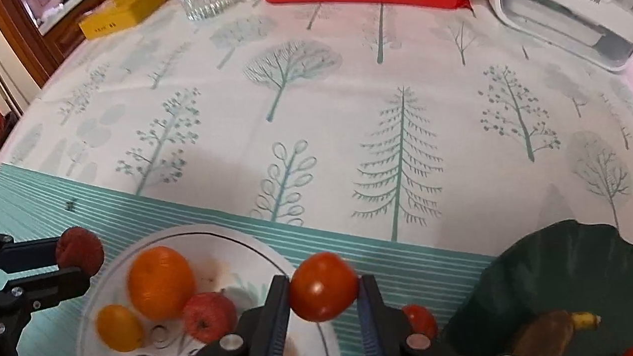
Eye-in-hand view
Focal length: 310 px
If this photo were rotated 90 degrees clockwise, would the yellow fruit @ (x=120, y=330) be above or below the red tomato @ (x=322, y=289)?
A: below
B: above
B
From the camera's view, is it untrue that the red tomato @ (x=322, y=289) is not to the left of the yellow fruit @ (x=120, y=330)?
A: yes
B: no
B
